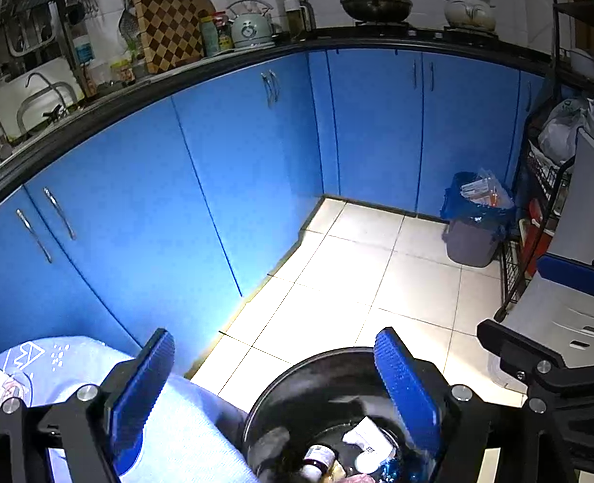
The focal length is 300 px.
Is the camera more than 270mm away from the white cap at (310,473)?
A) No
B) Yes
B)
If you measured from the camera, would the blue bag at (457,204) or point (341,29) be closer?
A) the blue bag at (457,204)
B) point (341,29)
A)
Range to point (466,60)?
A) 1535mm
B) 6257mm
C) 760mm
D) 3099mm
C)
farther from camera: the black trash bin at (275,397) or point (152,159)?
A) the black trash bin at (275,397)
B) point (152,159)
B)
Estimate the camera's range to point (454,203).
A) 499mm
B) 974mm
B)
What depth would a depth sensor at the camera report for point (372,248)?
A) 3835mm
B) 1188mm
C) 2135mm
B)
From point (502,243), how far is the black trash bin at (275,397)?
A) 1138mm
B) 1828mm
A)
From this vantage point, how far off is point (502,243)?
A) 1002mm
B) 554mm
A)
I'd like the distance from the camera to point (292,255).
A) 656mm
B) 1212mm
B)
